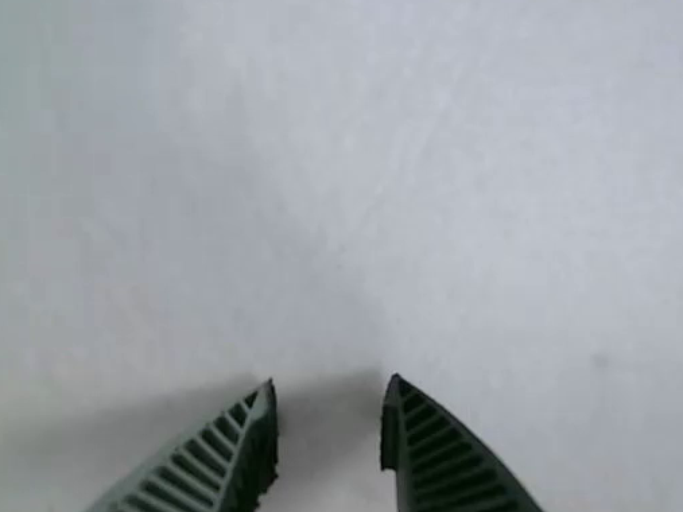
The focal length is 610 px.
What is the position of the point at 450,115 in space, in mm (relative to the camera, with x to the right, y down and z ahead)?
(26, -33, 149)

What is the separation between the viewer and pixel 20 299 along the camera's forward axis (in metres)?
0.125

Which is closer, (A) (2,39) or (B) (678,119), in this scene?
(A) (2,39)

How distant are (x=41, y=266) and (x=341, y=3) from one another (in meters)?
0.090

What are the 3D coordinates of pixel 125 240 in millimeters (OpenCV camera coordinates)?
(-47, -3, 131)

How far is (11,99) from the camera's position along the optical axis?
128 mm

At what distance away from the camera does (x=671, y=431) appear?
155mm

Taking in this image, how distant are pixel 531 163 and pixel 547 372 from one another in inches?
2.01

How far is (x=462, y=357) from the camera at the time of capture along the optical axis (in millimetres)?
145

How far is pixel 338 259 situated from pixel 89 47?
0.233 feet

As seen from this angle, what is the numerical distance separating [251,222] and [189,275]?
1.8cm

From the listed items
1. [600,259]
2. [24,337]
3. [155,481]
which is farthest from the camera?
[600,259]

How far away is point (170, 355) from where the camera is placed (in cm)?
13.1

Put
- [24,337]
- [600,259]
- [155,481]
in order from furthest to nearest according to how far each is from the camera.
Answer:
[600,259] > [24,337] > [155,481]

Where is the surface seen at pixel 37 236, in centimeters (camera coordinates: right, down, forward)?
(-6.5, -0.4, 12.7)

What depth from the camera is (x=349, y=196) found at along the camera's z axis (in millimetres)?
142

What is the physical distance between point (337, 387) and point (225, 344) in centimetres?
2.7

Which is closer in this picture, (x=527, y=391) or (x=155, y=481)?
(x=155, y=481)

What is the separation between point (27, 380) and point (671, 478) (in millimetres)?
153

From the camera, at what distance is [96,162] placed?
0.428ft

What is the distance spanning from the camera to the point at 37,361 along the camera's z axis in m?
0.125

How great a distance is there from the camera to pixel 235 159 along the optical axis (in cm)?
13.5
